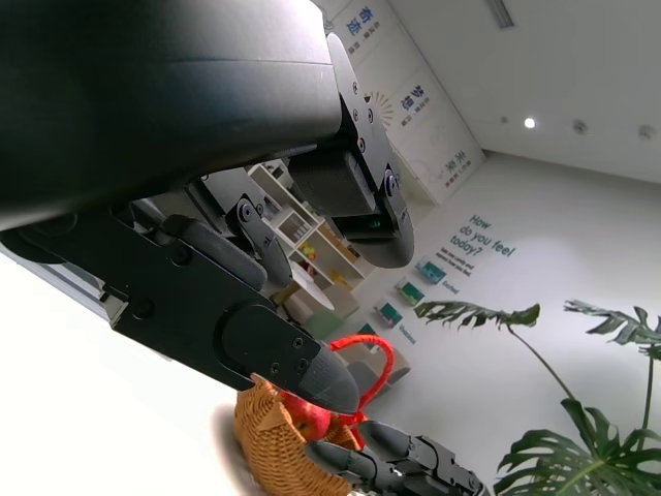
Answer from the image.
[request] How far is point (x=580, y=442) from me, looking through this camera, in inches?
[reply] 83.9 inches
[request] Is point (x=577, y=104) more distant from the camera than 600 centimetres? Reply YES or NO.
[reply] NO
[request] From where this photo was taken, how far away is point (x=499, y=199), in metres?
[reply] 3.626 metres
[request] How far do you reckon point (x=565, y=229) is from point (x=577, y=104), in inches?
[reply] 34.5 inches
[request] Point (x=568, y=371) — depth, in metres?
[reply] 2.382 metres
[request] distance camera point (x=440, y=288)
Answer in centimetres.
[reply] 343.7 centimetres
